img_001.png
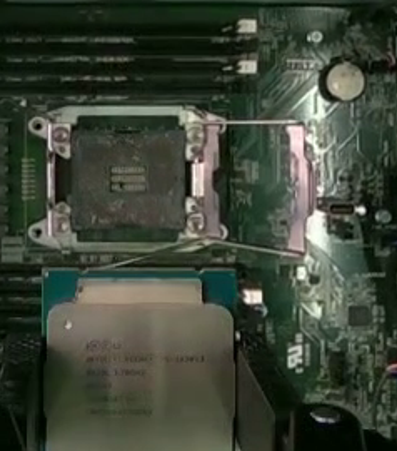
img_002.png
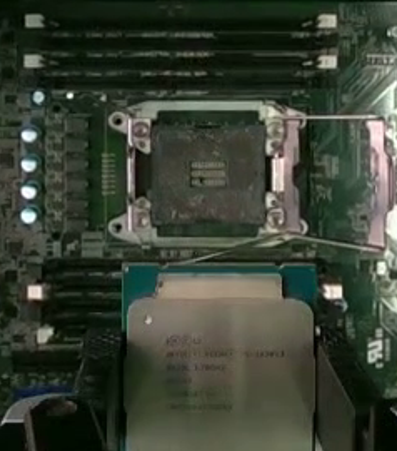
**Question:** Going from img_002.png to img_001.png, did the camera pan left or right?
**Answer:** Right

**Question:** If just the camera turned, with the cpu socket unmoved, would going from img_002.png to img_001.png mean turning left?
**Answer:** No

